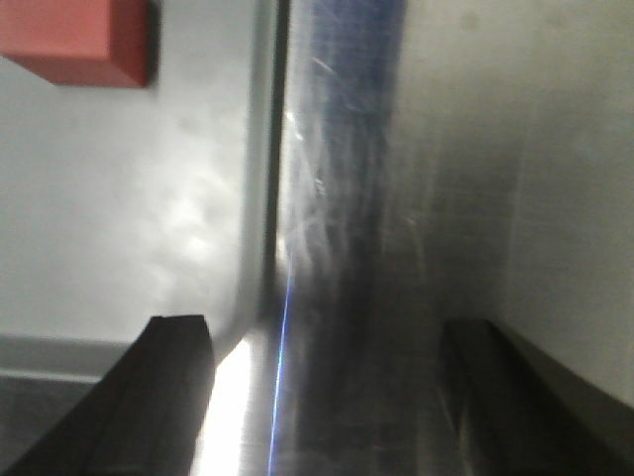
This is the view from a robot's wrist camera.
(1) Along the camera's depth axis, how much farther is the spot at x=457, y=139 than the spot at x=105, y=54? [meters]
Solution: 0.035 m
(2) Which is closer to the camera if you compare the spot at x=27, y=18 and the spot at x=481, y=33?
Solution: the spot at x=27, y=18
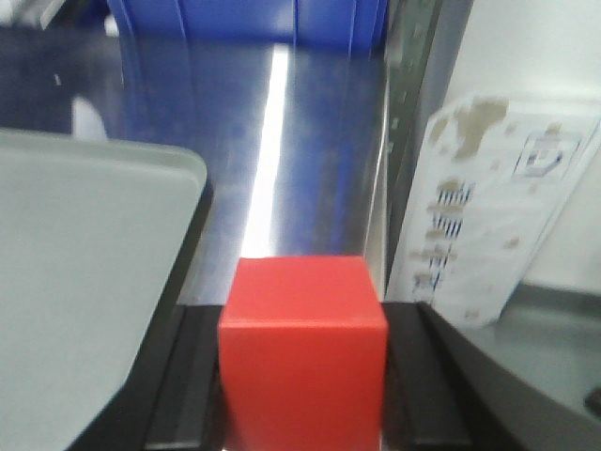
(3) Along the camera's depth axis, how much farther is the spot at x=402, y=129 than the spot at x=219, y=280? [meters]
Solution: 0.416 m
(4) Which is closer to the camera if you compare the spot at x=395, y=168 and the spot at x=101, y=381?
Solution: the spot at x=101, y=381
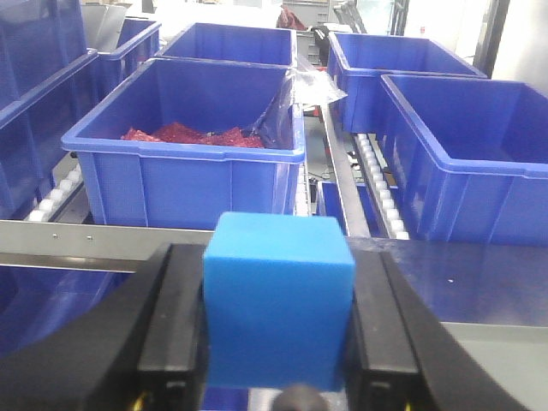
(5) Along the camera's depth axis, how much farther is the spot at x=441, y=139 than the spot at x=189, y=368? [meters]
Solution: 0.974 m
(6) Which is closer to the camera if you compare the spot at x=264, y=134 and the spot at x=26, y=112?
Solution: the spot at x=26, y=112
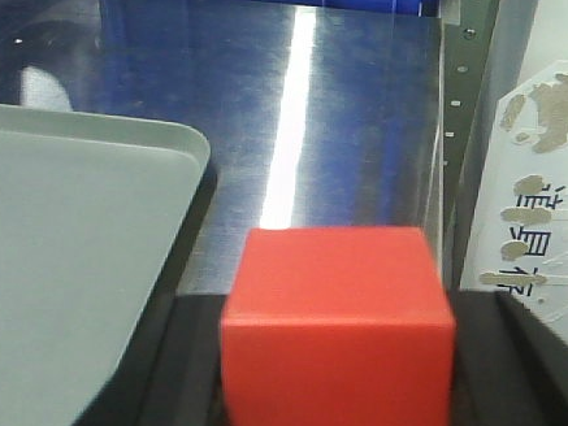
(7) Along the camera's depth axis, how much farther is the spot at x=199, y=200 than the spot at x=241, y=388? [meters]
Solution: 0.301 m
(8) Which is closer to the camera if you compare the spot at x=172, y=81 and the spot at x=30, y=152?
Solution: the spot at x=30, y=152
